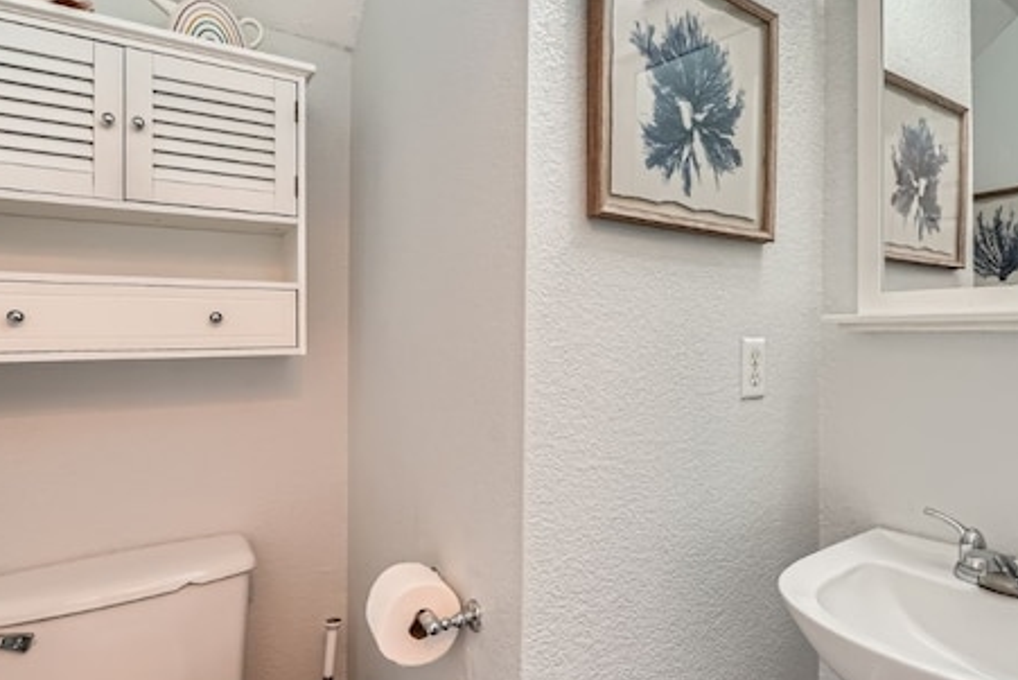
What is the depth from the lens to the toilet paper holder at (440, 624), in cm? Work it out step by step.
Opposite edges: (410, 625), (482, 615)
Real span parallel to the image plane ≈ 12.8 cm
Apparent span = √((482 - 410)² + (625 - 615)²) = 73 px
Focal length ≈ 600 px
Depth = focal length · real span / apparent span = 600 · 12.8 / 73 = 105.2 cm
